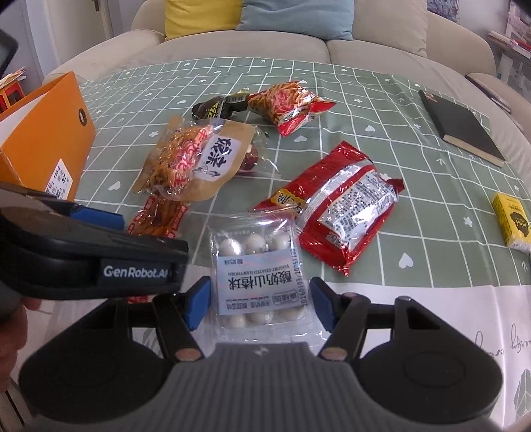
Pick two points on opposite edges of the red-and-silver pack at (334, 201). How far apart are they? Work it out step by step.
Real span ≈ 7.8 cm
Edges: (298, 176), (377, 230)
Span in the image = sqrt((377 - 298)^2 + (230 - 176)^2) = 96 px
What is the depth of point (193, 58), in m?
0.526
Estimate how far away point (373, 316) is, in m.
0.081
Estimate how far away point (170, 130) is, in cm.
22.9
